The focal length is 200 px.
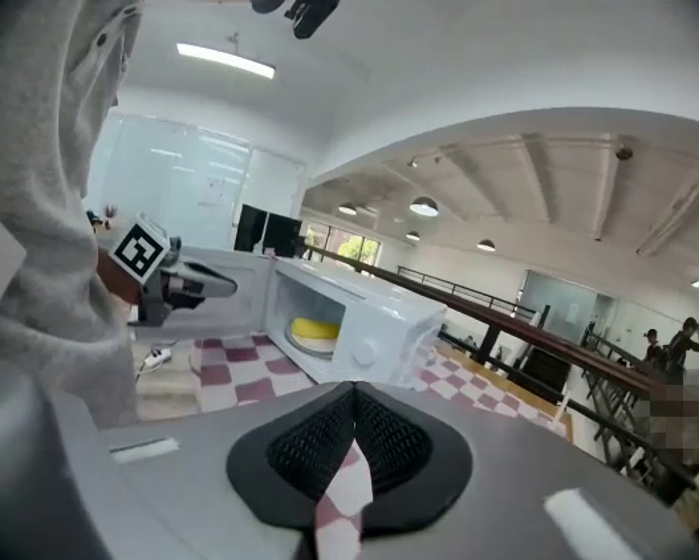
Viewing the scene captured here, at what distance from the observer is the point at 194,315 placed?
44.0cm

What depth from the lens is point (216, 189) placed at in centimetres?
262.6

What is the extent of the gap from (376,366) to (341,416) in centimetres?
24.1

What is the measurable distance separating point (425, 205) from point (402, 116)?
5.275ft

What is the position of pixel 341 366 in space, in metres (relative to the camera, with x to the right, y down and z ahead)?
(-0.016, 0.167, 0.368)

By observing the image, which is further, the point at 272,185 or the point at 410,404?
the point at 272,185

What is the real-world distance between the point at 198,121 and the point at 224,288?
138.38 inches

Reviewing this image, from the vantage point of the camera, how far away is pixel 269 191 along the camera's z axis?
3.06 m

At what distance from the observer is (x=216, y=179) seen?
2.58 metres

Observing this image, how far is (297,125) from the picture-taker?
2.76 m

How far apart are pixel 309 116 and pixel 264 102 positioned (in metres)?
0.76

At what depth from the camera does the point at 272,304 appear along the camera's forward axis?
57.6 cm

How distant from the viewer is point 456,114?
1025mm

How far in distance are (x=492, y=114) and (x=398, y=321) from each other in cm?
139.2

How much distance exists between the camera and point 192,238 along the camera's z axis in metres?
2.63

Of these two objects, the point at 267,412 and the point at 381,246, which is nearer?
the point at 267,412

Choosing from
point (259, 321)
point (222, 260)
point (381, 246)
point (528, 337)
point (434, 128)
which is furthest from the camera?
point (381, 246)

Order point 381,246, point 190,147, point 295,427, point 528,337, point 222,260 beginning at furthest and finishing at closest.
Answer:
point 381,246
point 190,147
point 528,337
point 222,260
point 295,427

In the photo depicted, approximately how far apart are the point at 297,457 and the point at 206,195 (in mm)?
3559

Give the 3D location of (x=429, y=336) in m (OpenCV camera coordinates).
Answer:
(0.164, 0.117, 0.390)

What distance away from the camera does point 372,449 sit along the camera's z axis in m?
0.08

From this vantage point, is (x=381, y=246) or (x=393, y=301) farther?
(x=381, y=246)

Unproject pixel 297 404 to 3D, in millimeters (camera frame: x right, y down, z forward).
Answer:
(-22, 53, 76)
